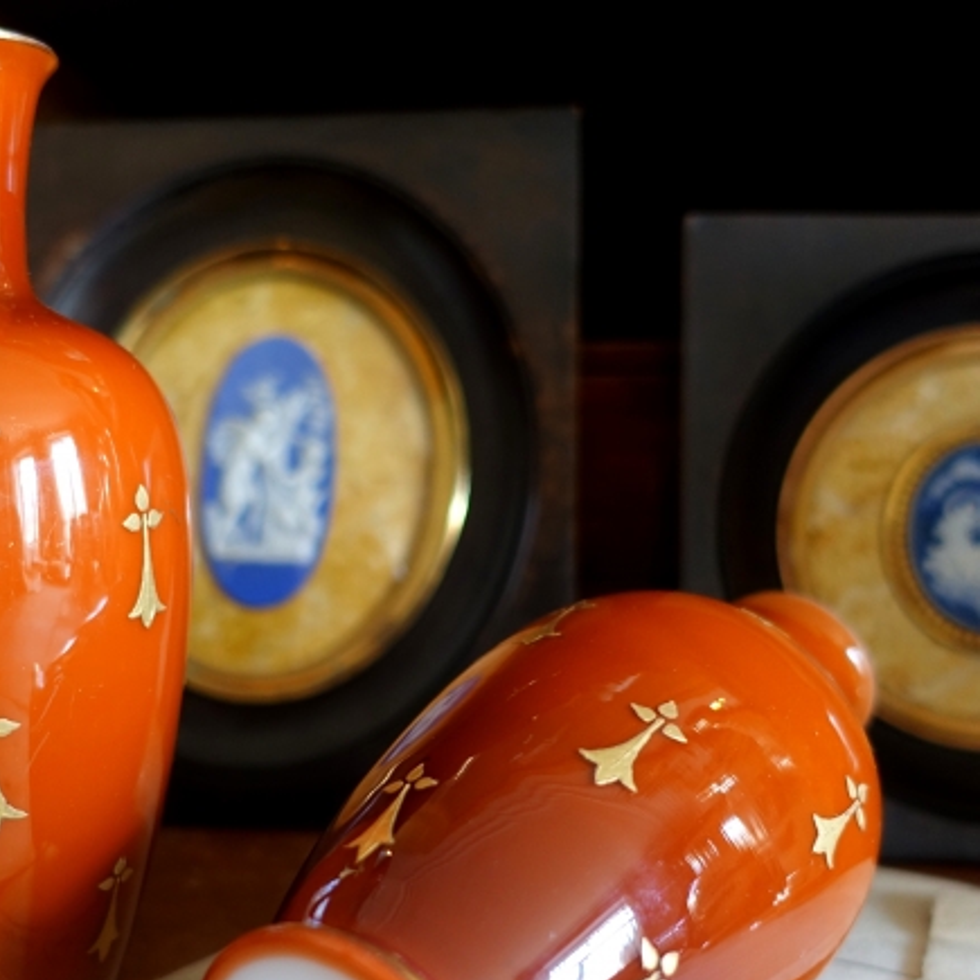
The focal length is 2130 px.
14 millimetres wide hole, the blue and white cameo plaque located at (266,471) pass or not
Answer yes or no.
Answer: no
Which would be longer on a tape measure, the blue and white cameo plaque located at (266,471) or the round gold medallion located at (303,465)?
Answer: the round gold medallion
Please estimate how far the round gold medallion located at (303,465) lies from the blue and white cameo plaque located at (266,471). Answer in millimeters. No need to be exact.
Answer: 8 millimetres
